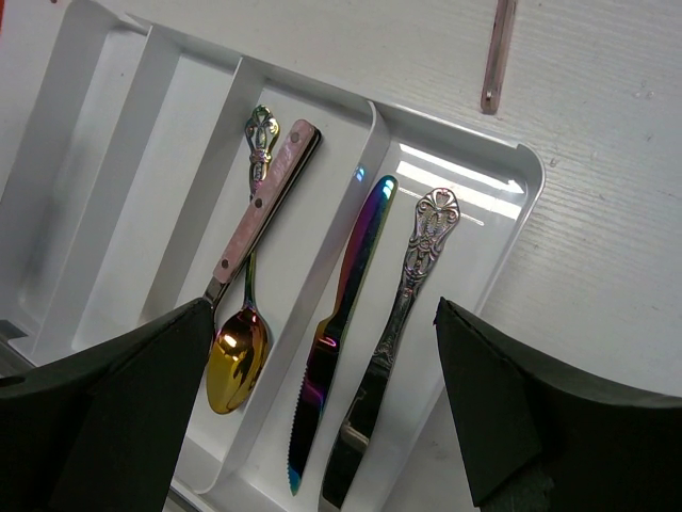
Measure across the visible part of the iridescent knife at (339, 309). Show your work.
Real size ~ 20.2 cm
Opposite edges: (287, 468), (383, 177)
Size in pixels = sqrt((383 - 287)**2 + (468 - 177)**2) = 306 px
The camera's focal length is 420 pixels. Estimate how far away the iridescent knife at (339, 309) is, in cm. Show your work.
Distance from the camera = focal length * real size / size in pixels = 420 * 20.2 / 306 = 27.7 cm
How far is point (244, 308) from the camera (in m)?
0.29
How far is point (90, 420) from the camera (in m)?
0.08
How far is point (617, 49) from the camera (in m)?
0.23
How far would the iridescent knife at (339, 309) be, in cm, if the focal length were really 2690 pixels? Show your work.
Distance from the camera = focal length * real size / size in pixels = 2690 * 20.2 / 306 = 177.6 cm
